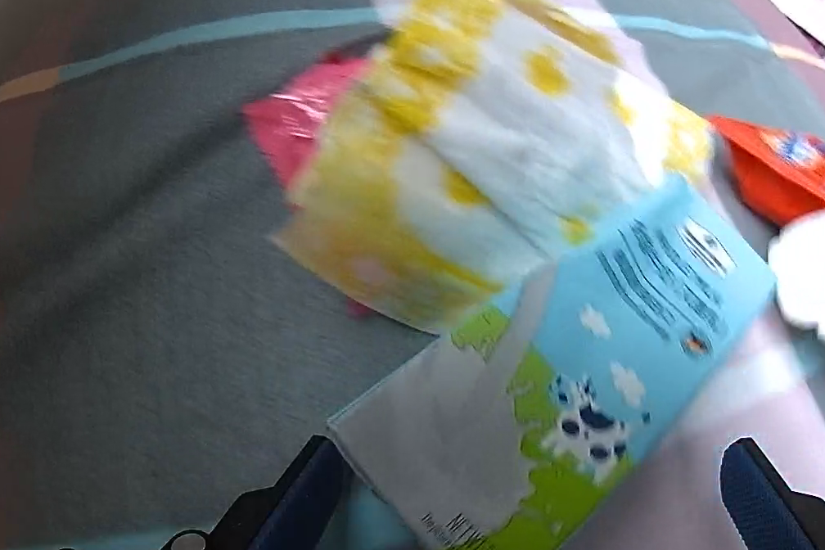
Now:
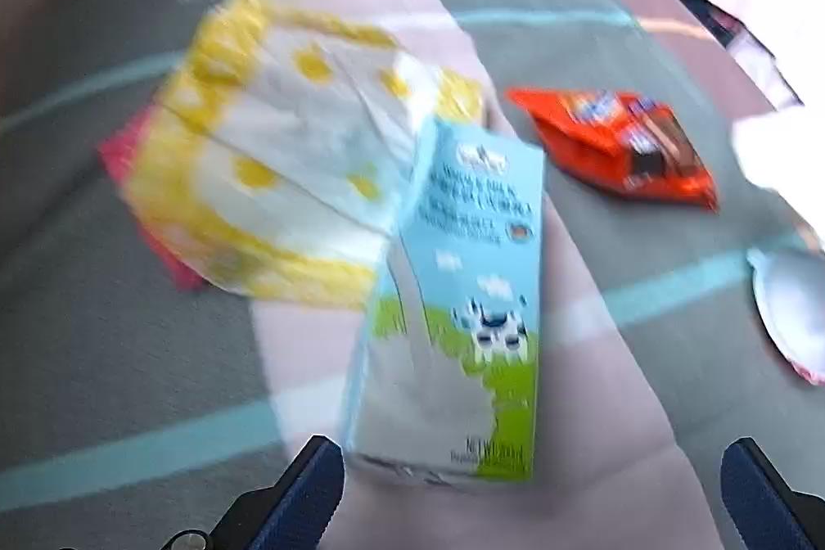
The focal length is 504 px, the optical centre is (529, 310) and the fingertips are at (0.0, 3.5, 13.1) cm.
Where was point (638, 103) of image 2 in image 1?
[820, 147]
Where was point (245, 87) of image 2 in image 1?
[462, 88]
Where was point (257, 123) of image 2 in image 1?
[478, 138]
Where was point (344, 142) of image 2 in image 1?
[568, 174]
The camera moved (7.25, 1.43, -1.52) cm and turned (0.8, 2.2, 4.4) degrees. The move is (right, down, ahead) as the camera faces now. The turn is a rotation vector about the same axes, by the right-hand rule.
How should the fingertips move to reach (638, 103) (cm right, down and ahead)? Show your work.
In image 1: (820, 147)
Lens distortion: too large to triangulate
Estimated depth ~ 22.5 cm
Right of the camera ~ 5.3 cm
Down from the camera ~ -10.0 cm
Offset = (right, down, depth) - fingertips = (5.3, -10.0, 22.5) - (0.0, 3.5, 13.1) = (5.3, -13.5, 9.4) cm
Between the fingers? no
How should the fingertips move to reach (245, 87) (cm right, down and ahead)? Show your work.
In image 1: (462, 88)
Lens distortion: too large to triangulate
Estimated depth ~ 13.7 cm
Right of the camera ~ -9.5 cm
Down from the camera ~ -7.5 cm
Offset = (right, down, depth) - fingertips = (-9.5, -7.5, 13.7) - (0.0, 3.5, 13.1) = (-9.5, -11.0, 0.6) cm
Between the fingers? no
